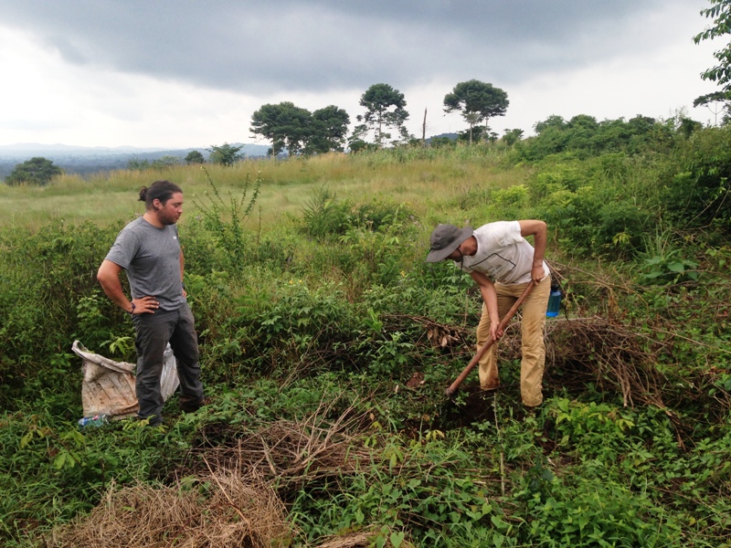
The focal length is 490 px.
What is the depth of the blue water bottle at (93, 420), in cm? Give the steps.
Edges: (77, 424), (108, 419)
True span ≈ 22.8 cm
Span in pixels = sqrt((108 - 77)^2 + (424 - 419)^2) = 31 px
Distance = focal length * true span / span in pixels = 490 * 22.8 / 31 = 360.4 cm
